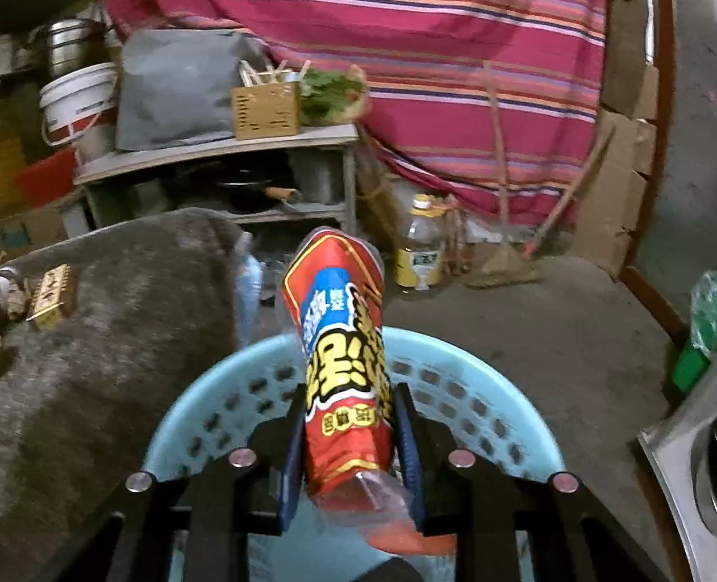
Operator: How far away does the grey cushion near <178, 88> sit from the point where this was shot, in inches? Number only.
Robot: 27.1
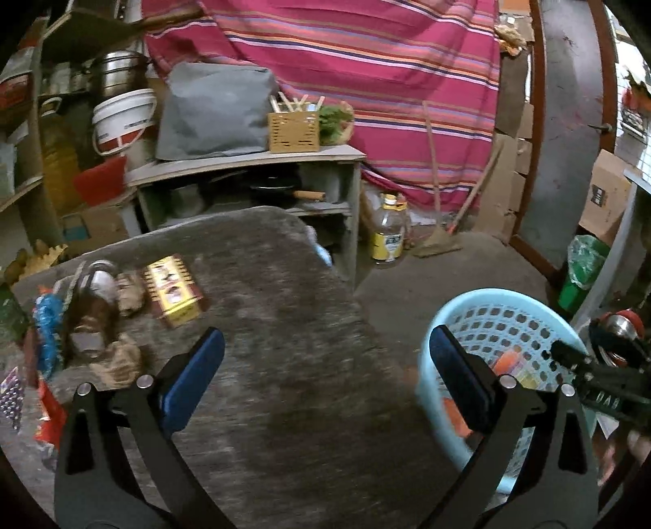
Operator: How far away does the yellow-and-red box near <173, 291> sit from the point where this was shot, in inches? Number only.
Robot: 10.0
